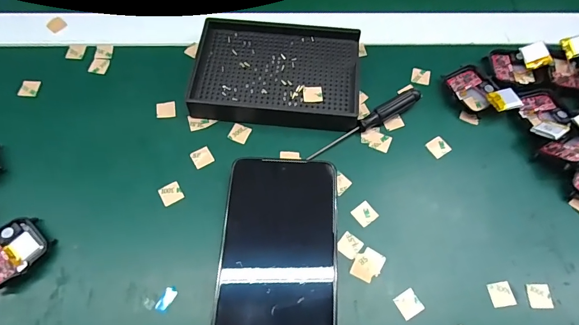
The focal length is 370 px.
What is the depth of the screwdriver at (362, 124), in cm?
29.8
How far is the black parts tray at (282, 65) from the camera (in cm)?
31.8
